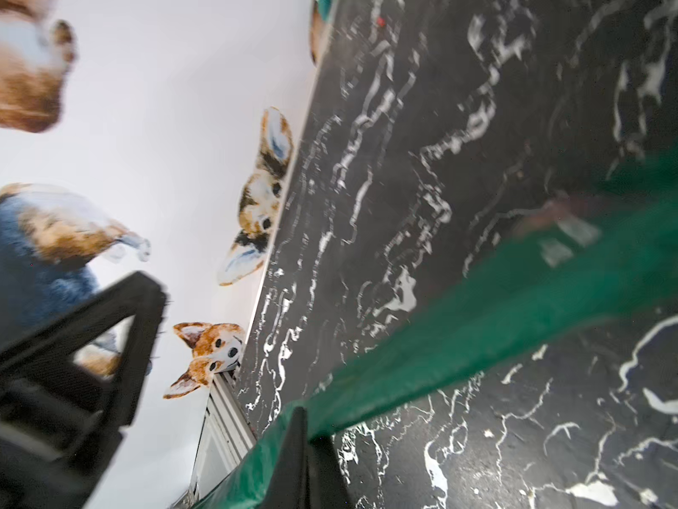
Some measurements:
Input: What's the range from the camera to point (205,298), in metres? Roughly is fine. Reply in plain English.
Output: From the lens, point (205,298) is about 0.48 m away.
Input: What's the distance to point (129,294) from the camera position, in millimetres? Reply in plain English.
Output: Point (129,294) is at a depth of 131 mm.
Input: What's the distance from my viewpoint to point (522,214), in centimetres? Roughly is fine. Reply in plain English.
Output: Looking through the camera, point (522,214) is about 23 cm away.
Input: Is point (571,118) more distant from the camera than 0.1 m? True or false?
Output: True.
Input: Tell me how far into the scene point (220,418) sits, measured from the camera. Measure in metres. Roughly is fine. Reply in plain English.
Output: Point (220,418) appears at a camera distance of 0.51 m.
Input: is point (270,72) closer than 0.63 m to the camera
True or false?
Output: True.
